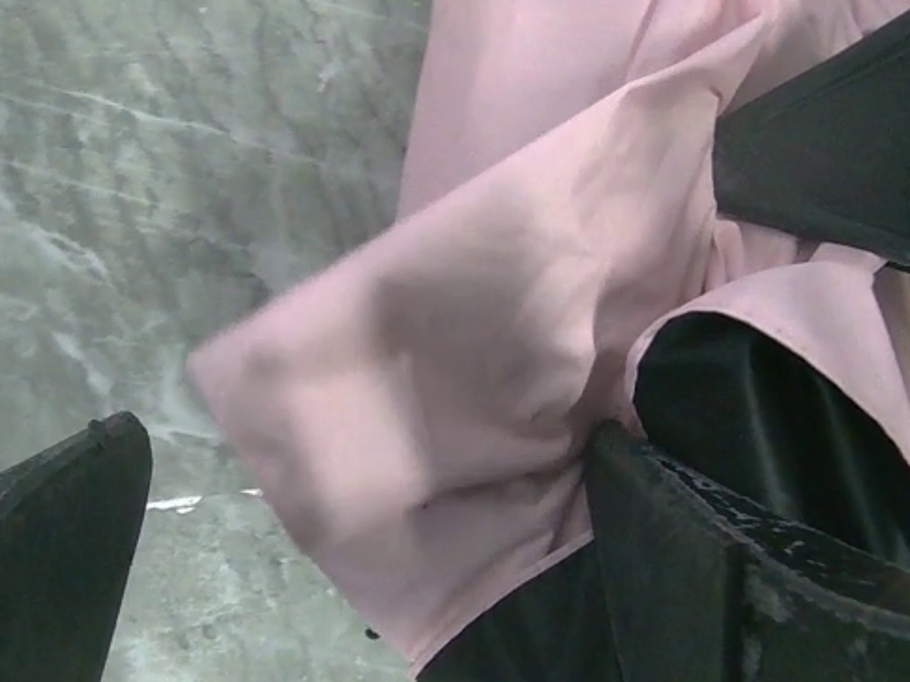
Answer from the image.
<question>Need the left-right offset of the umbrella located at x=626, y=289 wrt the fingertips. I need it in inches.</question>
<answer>1.7 in to the right</answer>
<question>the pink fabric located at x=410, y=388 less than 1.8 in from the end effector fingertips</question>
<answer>yes</answer>
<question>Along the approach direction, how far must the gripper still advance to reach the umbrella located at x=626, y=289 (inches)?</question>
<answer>roughly 0.3 in</answer>
